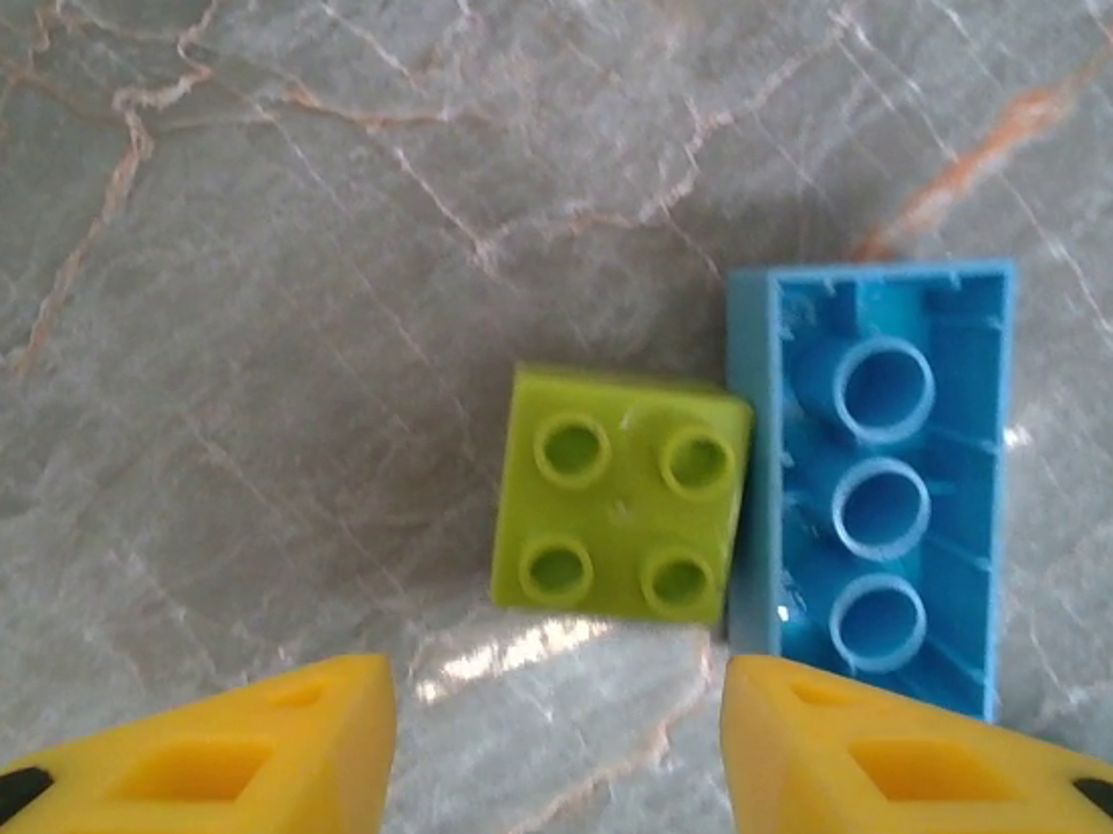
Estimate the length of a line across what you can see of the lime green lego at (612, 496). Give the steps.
Actual span ≈ 3.2 cm
Opposite edges: (500, 484), (738, 511)
Span in the image = √((738 − 500)² + (511 − 484)²) = 240 px
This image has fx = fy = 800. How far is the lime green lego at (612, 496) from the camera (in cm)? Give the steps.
Distance from the camera = focal length × actual span / span in the image = 800 × 3.2 / 240 = 10.7 cm
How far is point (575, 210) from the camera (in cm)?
11.7
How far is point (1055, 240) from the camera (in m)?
0.122
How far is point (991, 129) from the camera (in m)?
0.119
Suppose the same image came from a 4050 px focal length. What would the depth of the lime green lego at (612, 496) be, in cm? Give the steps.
Distance from the camera = focal length × actual span / span in the image = 4050 × 3.2 / 240 = 54.0 cm
